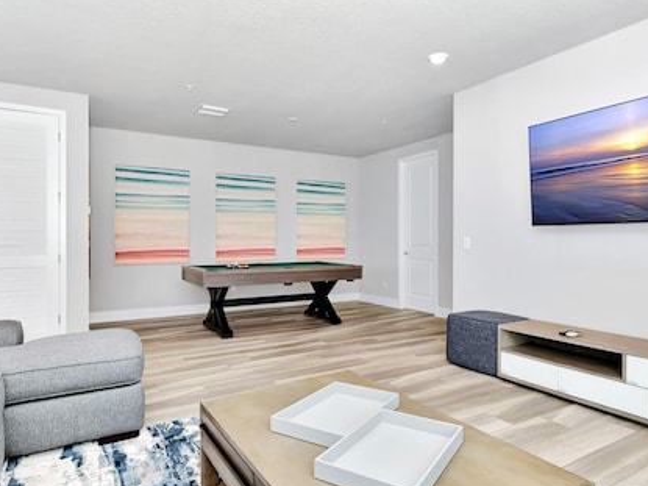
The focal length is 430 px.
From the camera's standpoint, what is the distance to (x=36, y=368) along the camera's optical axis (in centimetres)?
213

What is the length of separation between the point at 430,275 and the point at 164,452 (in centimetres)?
473

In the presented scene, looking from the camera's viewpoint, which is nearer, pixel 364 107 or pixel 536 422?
pixel 536 422

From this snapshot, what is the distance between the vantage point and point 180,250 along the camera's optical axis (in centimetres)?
631

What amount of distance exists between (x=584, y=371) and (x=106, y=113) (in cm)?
539

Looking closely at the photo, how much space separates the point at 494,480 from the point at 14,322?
112 inches

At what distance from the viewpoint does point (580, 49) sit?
3.20 meters

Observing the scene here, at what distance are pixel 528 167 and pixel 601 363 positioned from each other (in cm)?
163

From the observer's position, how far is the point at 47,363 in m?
2.17

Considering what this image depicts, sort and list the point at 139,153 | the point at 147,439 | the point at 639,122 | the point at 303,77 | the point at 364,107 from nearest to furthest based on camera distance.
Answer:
the point at 147,439 → the point at 639,122 → the point at 303,77 → the point at 364,107 → the point at 139,153

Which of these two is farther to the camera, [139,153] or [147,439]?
[139,153]

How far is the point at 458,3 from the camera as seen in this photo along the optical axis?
264cm

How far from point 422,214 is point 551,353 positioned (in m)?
3.51

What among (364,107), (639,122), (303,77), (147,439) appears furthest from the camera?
(364,107)

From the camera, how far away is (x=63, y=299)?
4.31 m

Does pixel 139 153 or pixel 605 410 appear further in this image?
pixel 139 153

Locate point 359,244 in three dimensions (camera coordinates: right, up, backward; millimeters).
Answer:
(667, -33, -7730)

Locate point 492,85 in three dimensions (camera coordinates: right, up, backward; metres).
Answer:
(1.55, 1.44, -3.89)

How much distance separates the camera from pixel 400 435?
1.40m

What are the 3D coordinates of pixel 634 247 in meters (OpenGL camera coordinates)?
(2.16, -0.03, -2.88)

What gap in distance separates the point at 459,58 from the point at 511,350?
2.36 m

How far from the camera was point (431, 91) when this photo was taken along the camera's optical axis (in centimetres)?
424

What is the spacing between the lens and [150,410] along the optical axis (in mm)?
2746
